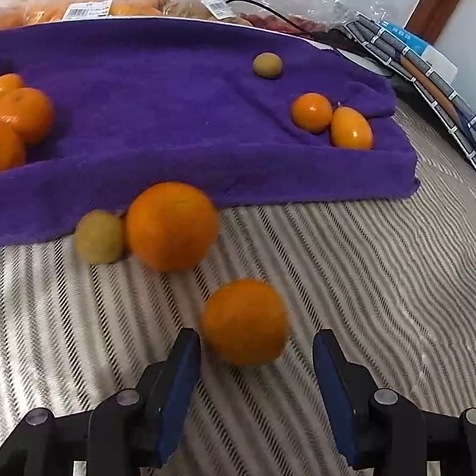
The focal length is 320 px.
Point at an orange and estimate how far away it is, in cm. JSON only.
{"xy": [245, 322], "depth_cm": 11.1}
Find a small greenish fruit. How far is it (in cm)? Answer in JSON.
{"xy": [267, 65], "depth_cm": 25.5}
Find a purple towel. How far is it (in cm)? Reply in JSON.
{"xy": [159, 116], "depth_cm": 19.0}
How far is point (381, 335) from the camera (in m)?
0.157
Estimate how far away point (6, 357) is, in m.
0.094
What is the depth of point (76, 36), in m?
0.196
